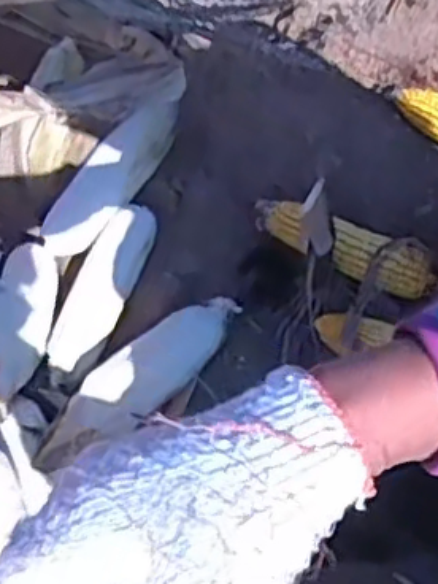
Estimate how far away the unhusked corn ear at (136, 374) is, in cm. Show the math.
Edge pixels: (33, 463), (239, 306)
Real span ≈ 24.1 cm
Span in the image = √((239 - 33)² + (463 - 306)²) = 259 px
Focal length ≈ 890 px
Depth = focal length × real span / span in the image = 890 × 24.1 / 259 = 82.8 cm
